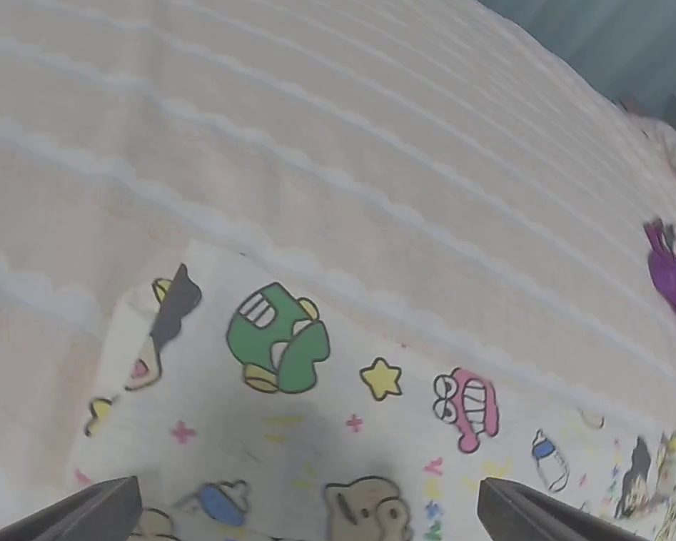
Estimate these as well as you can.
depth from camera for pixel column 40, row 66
19.6 centimetres
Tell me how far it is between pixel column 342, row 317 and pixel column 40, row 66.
27.1 centimetres
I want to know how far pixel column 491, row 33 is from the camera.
69.8 centimetres
